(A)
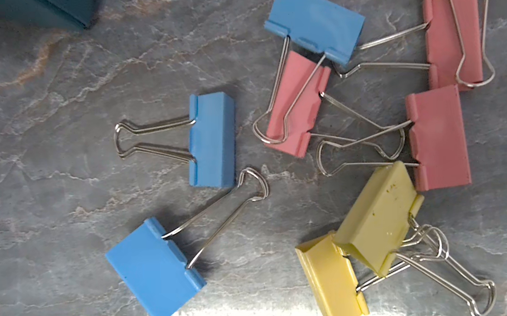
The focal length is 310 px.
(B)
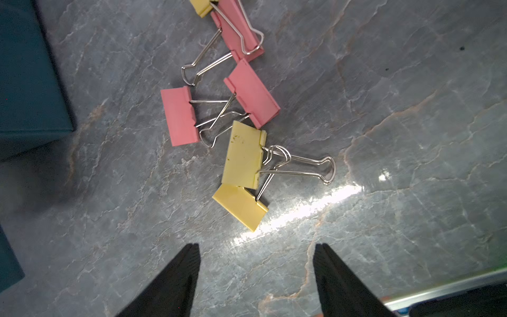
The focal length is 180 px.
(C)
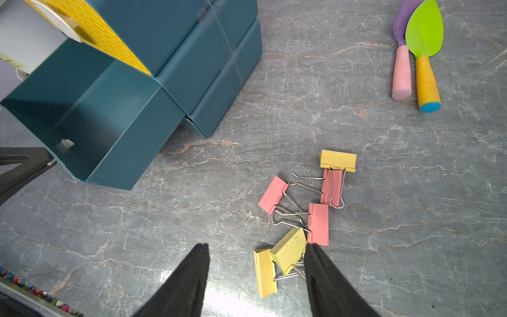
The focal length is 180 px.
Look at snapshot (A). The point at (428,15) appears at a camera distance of 17.3 cm.
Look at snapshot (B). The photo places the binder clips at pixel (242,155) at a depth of 15.3 cm.
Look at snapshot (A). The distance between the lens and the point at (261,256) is 19.4 cm.
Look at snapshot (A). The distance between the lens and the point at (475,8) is 16.0 cm.
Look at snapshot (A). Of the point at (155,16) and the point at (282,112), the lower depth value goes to the point at (282,112).
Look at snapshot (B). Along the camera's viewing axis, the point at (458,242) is 15.0 cm out.
